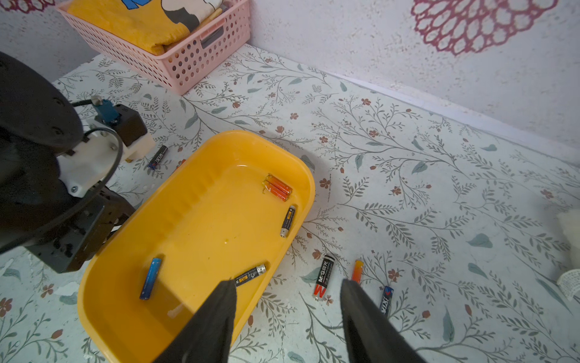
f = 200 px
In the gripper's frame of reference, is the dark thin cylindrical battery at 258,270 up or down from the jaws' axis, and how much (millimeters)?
The gripper should go 123mm down.

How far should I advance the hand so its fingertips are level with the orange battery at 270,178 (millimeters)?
About 214mm.

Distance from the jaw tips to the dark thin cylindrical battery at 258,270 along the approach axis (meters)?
About 0.117m along the axis.

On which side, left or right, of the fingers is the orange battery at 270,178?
Left, as far as I can tell.

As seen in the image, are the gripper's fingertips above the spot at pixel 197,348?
Yes.

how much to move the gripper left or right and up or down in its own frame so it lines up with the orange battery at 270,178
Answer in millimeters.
It's 28mm left and 51mm down in the gripper's frame.

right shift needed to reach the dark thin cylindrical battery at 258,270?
No

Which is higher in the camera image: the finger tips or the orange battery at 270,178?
The orange battery at 270,178 is higher in the camera image.

